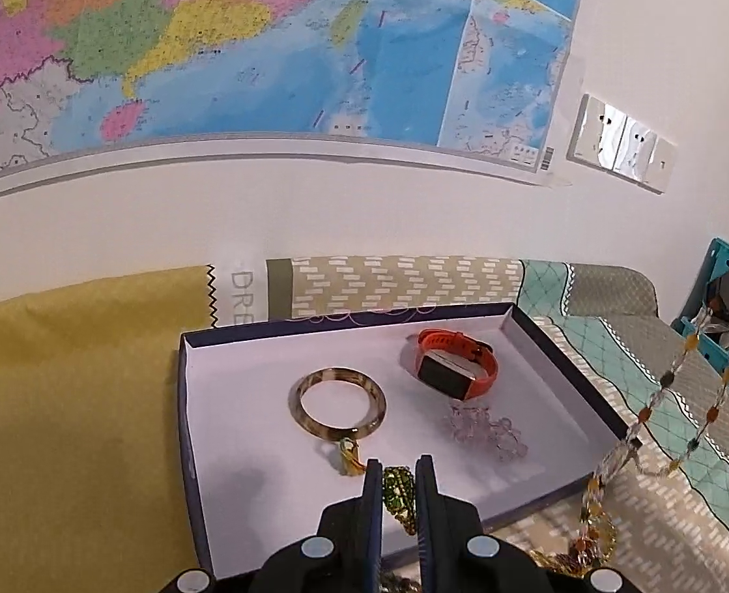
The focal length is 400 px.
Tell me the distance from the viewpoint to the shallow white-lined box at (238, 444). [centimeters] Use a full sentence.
Along the camera's viewing axis, the shallow white-lined box at (238, 444) is 22.5 centimetres out.
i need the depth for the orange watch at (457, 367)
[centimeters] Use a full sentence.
In camera coordinates, the orange watch at (457, 367) has a depth of 28.3 centimetres.
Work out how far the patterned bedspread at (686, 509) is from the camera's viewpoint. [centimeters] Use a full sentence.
The photo places the patterned bedspread at (686, 509) at a depth of 20.8 centimetres.
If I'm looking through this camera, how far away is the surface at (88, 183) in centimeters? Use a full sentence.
The estimated depth of the surface at (88, 183) from the camera is 26.5 centimetres.
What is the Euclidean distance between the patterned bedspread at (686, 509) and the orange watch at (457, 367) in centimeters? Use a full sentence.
The estimated distance from the orange watch at (457, 367) to the patterned bedspread at (686, 509) is 23.2 centimetres.
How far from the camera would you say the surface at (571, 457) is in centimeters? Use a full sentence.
The surface at (571, 457) is at a depth of 25.1 centimetres.
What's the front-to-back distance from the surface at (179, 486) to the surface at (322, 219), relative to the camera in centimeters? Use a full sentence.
How much farther the surface at (322, 219) is than the surface at (179, 486) from the camera: 16.9 centimetres.
